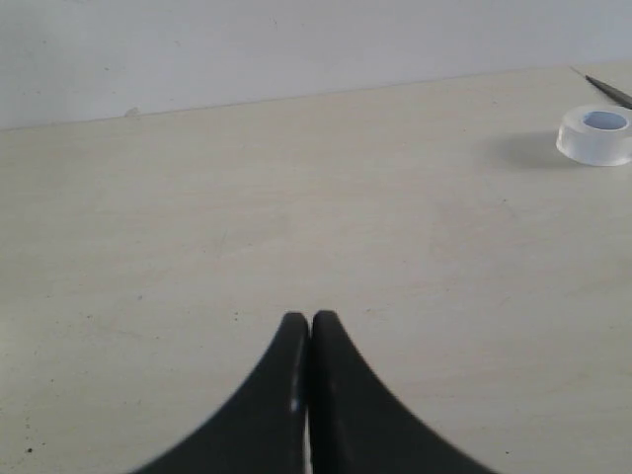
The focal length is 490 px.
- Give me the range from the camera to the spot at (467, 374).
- about 29.9 centimeters
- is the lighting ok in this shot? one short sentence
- The light is soft and fairly even, with the tabletop clearly visible.
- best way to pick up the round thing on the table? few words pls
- Pinch it by its outer sides
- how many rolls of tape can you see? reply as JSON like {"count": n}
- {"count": 1}
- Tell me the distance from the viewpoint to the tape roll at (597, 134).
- about 47.5 centimeters
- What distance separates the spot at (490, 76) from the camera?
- about 70.4 centimeters
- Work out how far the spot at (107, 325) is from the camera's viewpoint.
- about 36.2 centimeters
